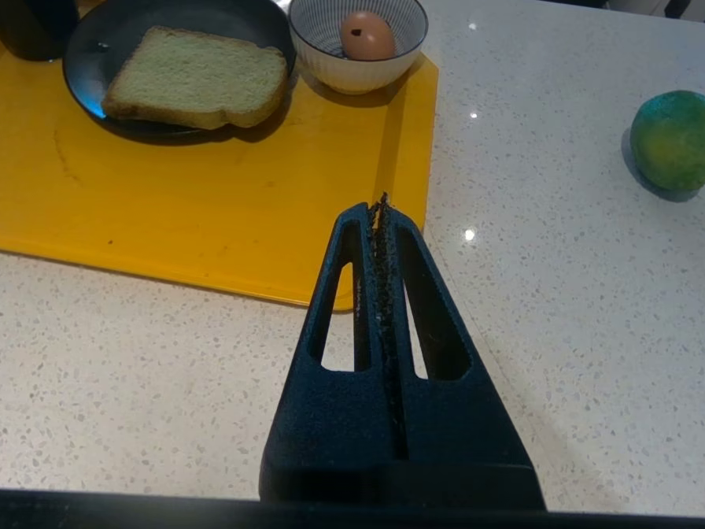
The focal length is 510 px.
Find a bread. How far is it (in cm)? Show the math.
Position in the image: (197, 79)
Endpoints: (119, 70), (284, 90)
Size in pixels = sqrt((284 - 119)**2 + (90 - 70)**2) = 166 px
Real size ~ 14.0 cm
Depth = focal length * real size / size in pixels = 510 * 14.0 / 166 = 43.0 cm
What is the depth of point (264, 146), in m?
0.413
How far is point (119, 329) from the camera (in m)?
0.328
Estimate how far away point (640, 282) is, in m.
0.363
